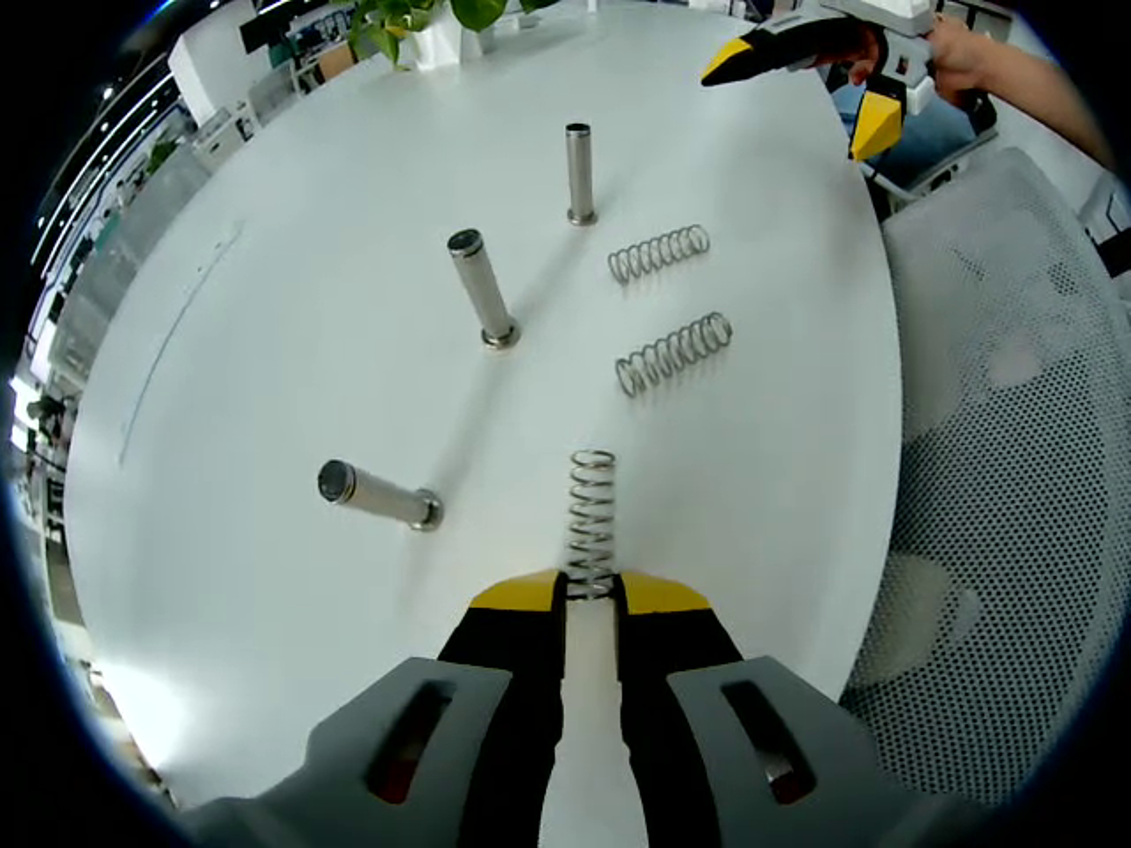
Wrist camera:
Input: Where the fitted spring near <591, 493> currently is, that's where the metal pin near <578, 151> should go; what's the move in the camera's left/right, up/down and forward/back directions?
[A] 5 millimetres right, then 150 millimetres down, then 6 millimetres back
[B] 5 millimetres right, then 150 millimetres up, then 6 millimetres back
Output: A
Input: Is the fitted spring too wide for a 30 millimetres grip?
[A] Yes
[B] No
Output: B
